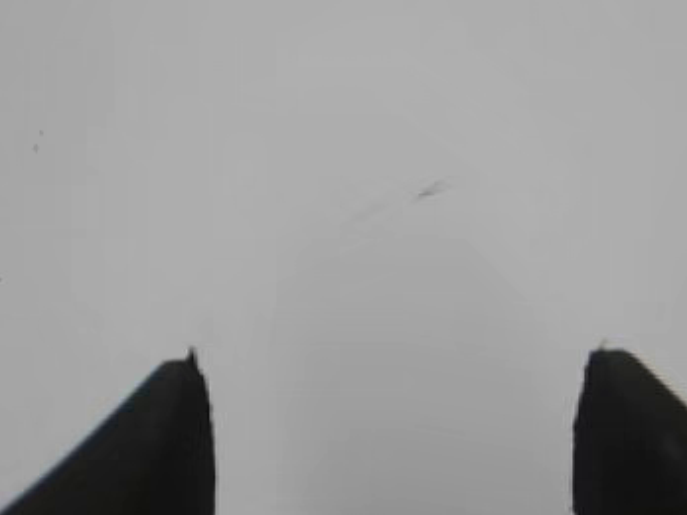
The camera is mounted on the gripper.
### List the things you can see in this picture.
Two dark gripper fingers, a pale surface, a few dark marks

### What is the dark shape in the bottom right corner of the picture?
Probably a gripper finger

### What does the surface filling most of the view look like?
Plain, smooth and light grey or white

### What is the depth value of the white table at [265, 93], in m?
About 0.413 metres

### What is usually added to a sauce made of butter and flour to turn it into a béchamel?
Milk

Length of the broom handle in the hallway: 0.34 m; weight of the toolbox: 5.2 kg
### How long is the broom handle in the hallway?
0.34 m

